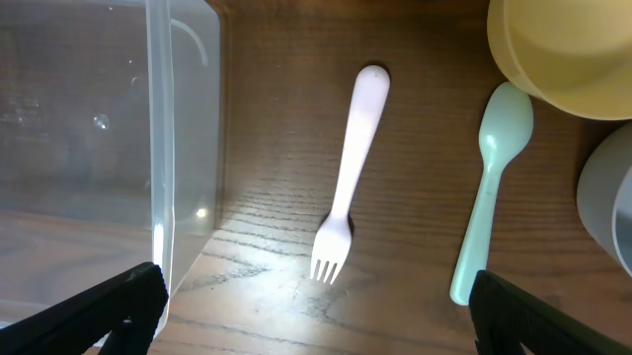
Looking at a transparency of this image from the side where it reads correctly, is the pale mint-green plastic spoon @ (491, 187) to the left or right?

right

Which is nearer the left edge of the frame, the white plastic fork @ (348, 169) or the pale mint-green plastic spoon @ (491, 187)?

the white plastic fork

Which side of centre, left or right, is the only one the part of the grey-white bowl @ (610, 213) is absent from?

left

